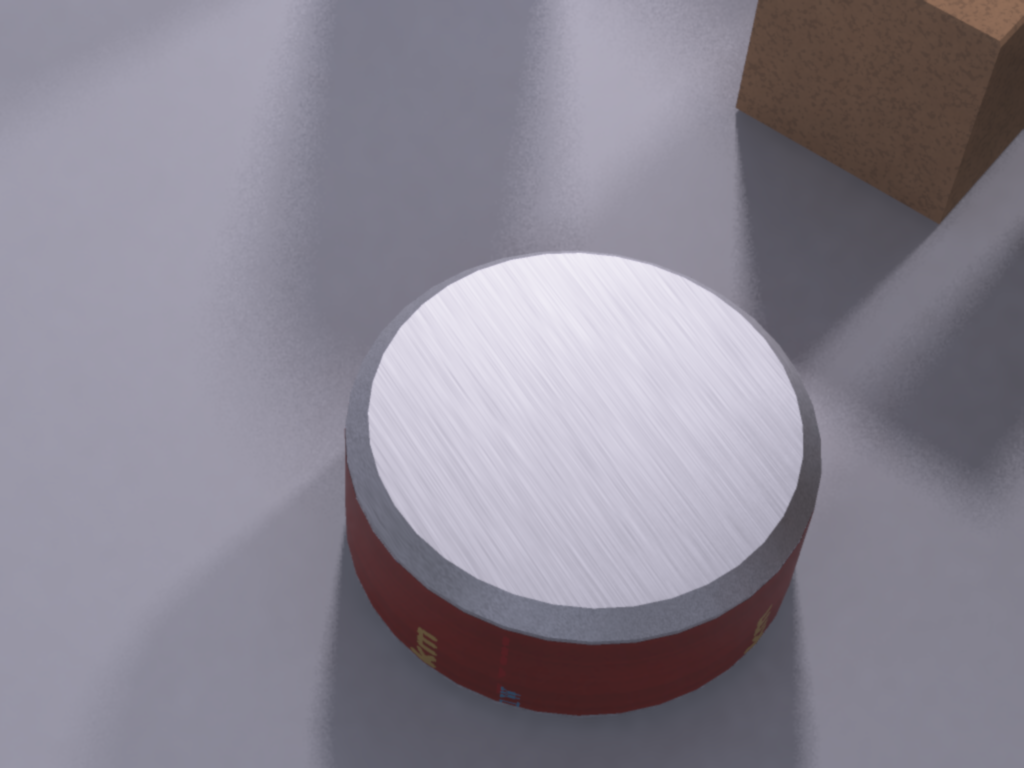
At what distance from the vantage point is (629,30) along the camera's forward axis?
47.0 cm

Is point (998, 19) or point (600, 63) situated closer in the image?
point (998, 19)

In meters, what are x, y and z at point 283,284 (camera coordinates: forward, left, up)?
(0.419, 0.047, 0.020)

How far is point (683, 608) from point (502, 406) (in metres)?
0.05

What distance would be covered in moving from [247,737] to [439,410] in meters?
0.07

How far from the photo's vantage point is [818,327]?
0.42 m

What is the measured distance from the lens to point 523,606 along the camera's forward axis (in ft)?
1.10

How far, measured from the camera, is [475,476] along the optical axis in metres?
0.35

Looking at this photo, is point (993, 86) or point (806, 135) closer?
point (993, 86)

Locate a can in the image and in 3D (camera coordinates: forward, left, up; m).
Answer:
(578,482), at (0.351, -0.011, -0.017)

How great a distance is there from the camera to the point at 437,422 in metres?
0.36

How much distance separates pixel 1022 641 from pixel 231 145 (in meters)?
0.20

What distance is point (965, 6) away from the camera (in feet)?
1.32

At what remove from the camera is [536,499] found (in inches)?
13.72

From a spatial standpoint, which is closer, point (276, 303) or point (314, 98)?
point (276, 303)

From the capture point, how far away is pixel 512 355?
367mm

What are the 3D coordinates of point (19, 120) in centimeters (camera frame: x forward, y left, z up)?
(44.1, 10.7, 5.7)

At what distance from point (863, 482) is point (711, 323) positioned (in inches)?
1.97
